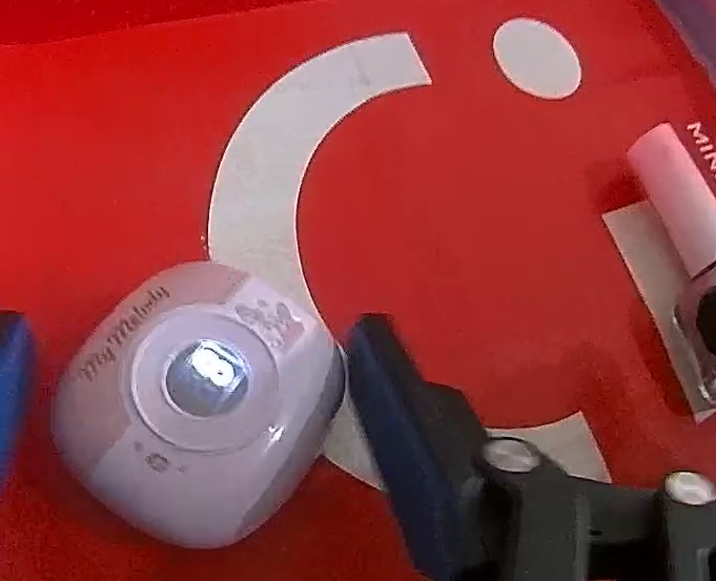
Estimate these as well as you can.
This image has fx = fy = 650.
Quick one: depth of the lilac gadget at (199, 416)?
0.102 metres
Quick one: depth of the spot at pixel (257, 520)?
0.108 metres
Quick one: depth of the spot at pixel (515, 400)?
0.147 metres
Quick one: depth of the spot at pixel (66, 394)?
0.103 metres
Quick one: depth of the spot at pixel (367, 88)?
0.175 metres
